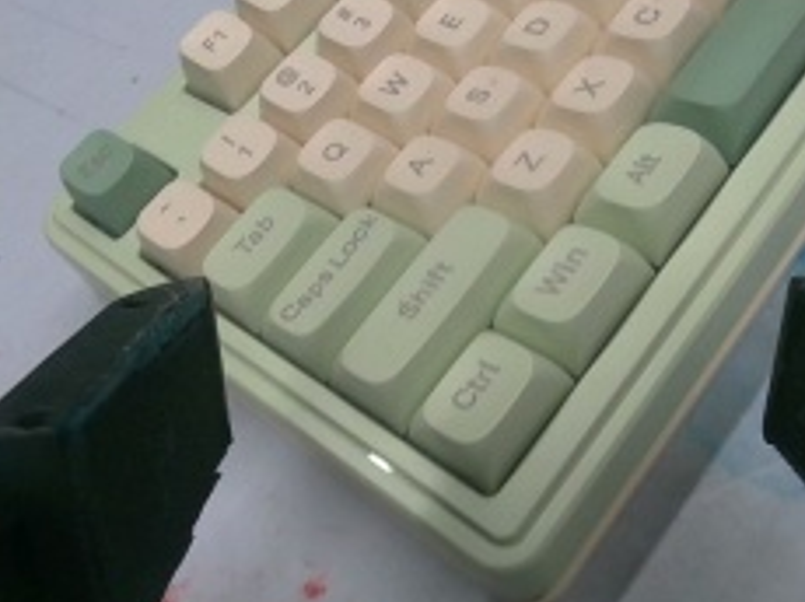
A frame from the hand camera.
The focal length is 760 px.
true width of the Ctrl key at [502, 390] (inches): 0.7
